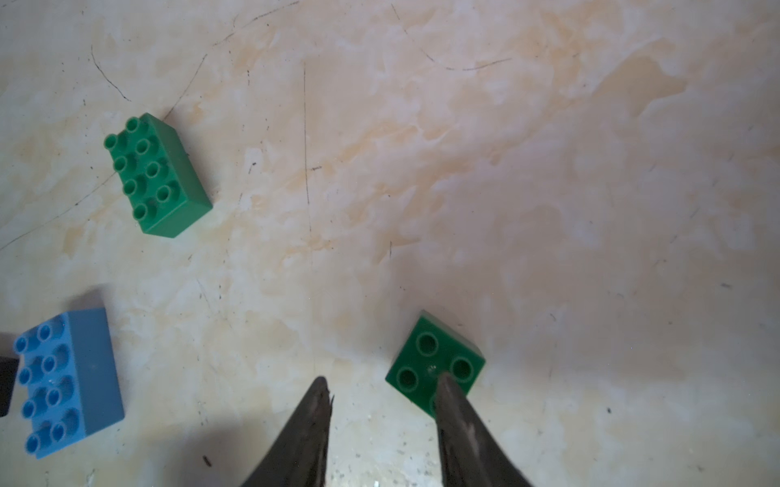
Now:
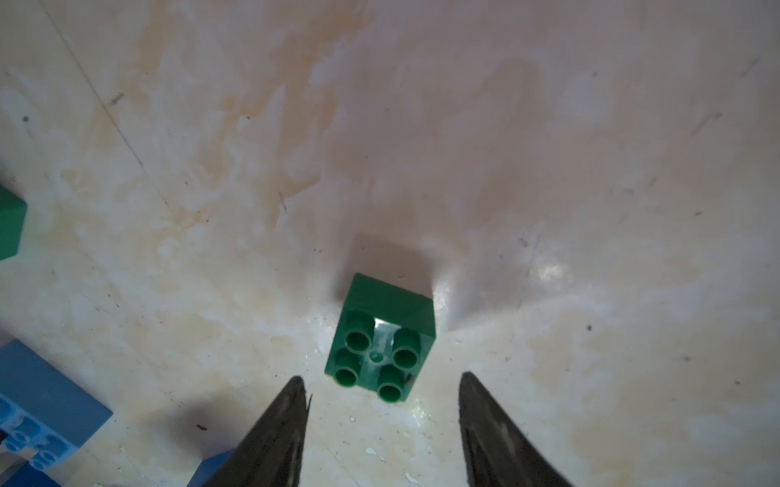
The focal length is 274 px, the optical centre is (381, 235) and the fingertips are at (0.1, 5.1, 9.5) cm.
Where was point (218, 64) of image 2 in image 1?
[383, 167]
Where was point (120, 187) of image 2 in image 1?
[285, 213]
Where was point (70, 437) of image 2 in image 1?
[87, 420]
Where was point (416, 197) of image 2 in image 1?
[480, 267]
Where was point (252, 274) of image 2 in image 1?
[345, 296]
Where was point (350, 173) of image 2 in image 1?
[441, 241]
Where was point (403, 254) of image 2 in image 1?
[465, 306]
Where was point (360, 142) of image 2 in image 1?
[452, 225]
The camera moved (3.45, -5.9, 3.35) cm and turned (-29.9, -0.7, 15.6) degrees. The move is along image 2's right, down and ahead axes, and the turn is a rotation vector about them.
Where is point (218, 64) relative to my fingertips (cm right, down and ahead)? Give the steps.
Match in image 1: (383, 167)
Lens distortion: small
Without the rotation = (383, 167) rotated by (29.9, 0.7, -15.6) degrees = (339, -23)
Shift in x = 339 - 218 = 121 px
Pixels from centre = 339 - 381 = -42 px
Depth = (focal length * move right - pixels from centre * move ahead) / shift = (274 * 3.45 - (-42) * 3.35) / 121 = (945.3 - (-140.7)) / 121 = 1086 / 121 = 9.0 cm
Right of the camera: about -5.4 cm
Down from the camera: about -5.3 cm
From the fingertips = (right, down, depth) - fingertips = (-5.4, -5.3, 9.0) - (0.1, 5.1, 9.5) = (-5.5, -10.4, -0.5) cm
Would the fingertips close on that exact spot? no
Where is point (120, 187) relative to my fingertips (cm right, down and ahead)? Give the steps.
Match in image 1: (285, 213)
Lens distortion: small
Without the rotation = (285, 213) rotated by (29.9, 0.7, -15.6) degrees = (248, 84)
Shift in x = 248 - 120 = 128 px
Pixels from centre = 248 - 381 = -133 px
Depth = (focal length * move right - pixels from centre * move ahead) / shift = (274 * 3.45 - (-133) * 3.35) / 128 = (945.3 - (-445.55)) / 128 = 1390.85 / 128 = 10.9 cm
Right of the camera = (x - centre x) * depth / focal length = (120 - 381) * 10.9 / 274 = -10.4 cm
Down from the camera = (y - centre y) * depth / focal length = (187 - 235) * 10.9 / 274 = -1.9 cm
From the fingertips = (right, down, depth) - fingertips = (-10.4, -1.9, 10.9) - (0.1, 5.1, 9.5) = (-10.5, -7.0, 1.4) cm
Would the fingertips close on that exact spot? no
